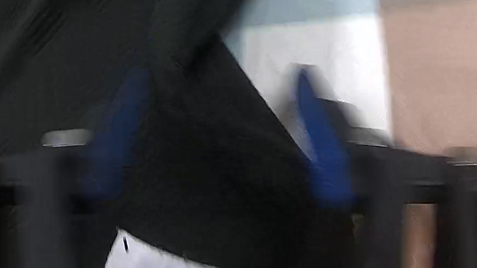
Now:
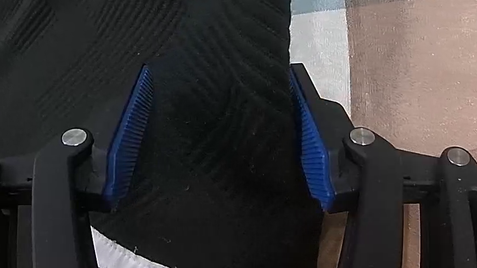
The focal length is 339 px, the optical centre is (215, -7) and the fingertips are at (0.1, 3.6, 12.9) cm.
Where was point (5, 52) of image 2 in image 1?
[12, 55]
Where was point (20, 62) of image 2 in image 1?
[29, 66]
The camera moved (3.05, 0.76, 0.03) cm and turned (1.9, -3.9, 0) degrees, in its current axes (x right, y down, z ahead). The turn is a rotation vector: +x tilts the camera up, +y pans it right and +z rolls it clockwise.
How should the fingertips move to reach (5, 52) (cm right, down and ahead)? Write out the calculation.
In image 1: (12, 55)
Lens distortion: too large to triangulate
Estimated depth: about 22.1 cm
Right of the camera: about -16.1 cm
Down from the camera: about 4.6 cm
From the fingertips = (right, down, depth) - fingertips = (-16.1, 4.6, 22.1) - (0.1, 3.6, 12.9) = (-16.2, 1.0, 9.2) cm
Between the fingers? no
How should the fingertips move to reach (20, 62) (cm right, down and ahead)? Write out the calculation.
In image 1: (29, 66)
Lens distortion: too large to triangulate
Estimated depth: about 21.3 cm
Right of the camera: about -14.2 cm
Down from the camera: about 5.0 cm
From the fingertips = (right, down, depth) - fingertips = (-14.2, 5.0, 21.3) - (0.1, 3.6, 12.9) = (-14.3, 1.4, 8.4) cm
Between the fingers? no
